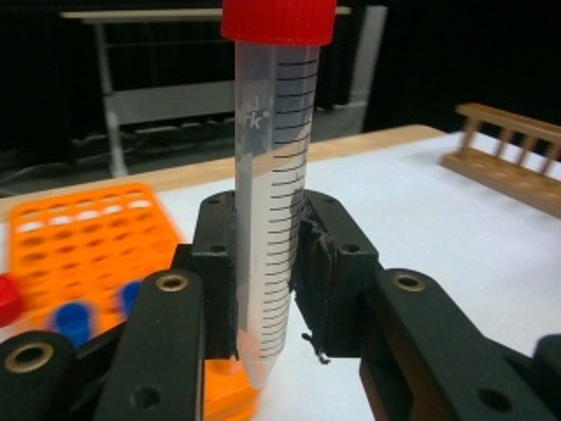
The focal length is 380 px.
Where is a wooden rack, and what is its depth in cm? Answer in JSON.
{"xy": [553, 195], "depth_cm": 44.4}
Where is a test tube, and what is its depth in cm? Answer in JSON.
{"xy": [279, 30], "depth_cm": 6.3}
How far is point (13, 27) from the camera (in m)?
1.425
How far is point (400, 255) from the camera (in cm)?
36.6
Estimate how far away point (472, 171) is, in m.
0.504
